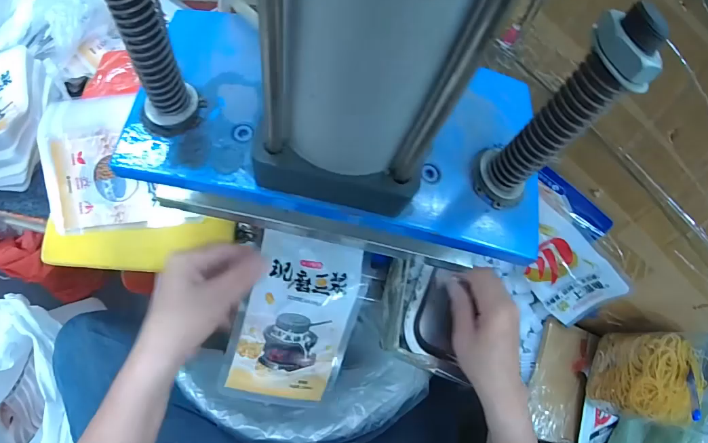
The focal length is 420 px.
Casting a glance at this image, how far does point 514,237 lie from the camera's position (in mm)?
215

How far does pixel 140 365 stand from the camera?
264 millimetres

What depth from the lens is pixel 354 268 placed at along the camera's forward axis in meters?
0.38

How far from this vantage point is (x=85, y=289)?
94.8cm

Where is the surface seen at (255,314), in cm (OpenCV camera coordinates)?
(-8.1, 7.8, 33.4)

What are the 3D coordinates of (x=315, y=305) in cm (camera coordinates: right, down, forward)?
(-3.2, 7.1, 35.2)

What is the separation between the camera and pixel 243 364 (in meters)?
0.33

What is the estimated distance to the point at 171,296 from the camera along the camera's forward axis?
0.945ft

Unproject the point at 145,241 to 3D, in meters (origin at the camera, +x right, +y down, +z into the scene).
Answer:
(-0.199, 0.018, 0.366)

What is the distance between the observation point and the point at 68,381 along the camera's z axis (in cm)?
39.4

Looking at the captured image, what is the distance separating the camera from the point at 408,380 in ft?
1.60

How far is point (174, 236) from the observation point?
0.37 m
